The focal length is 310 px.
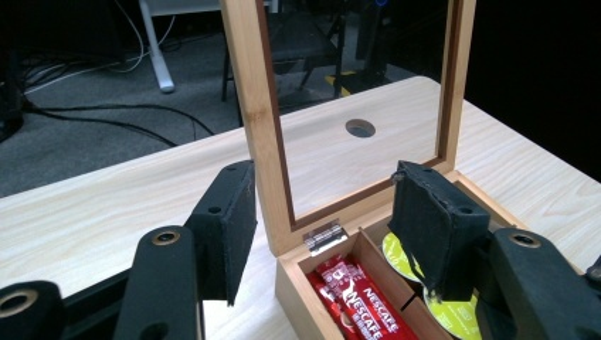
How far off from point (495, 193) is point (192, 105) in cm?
144.2

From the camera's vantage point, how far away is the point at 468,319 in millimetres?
232

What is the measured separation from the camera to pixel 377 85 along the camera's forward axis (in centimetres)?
25.9

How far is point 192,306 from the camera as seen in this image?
0.165 ft

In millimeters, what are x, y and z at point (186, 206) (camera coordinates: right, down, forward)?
(-138, 43, 370)

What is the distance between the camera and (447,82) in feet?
0.972

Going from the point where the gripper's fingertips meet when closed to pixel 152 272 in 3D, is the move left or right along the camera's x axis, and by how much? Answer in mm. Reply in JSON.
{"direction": "left", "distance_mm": 38}

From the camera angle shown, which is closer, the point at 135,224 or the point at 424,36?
the point at 424,36

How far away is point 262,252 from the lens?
336 mm

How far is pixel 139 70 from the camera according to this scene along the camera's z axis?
5.729 ft

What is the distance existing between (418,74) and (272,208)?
17.9 centimetres

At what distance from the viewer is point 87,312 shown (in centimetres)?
6.0

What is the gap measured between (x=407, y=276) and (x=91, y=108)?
1681mm

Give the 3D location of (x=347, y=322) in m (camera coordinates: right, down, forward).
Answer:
(0.038, 0.123, 0.247)

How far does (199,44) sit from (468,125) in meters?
1.945

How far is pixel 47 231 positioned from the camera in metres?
0.331

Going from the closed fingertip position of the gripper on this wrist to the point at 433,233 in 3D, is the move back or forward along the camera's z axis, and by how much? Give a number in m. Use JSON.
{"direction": "back", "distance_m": 0.033}

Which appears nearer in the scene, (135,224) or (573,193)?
(135,224)

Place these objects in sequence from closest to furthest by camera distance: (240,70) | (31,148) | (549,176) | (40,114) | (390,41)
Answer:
1. (240,70)
2. (390,41)
3. (549,176)
4. (31,148)
5. (40,114)

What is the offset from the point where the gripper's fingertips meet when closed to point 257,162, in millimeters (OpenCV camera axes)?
(-40, -13, 104)

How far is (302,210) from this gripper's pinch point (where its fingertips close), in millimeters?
147

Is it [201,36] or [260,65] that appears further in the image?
[201,36]

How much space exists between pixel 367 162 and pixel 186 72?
174.2 cm

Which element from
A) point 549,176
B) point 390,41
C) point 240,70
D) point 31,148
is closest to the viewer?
point 240,70

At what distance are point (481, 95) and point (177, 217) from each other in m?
1.117

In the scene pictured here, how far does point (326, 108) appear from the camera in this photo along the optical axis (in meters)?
0.237

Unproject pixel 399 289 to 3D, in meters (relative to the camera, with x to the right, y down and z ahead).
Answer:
(0.081, 0.099, 0.254)
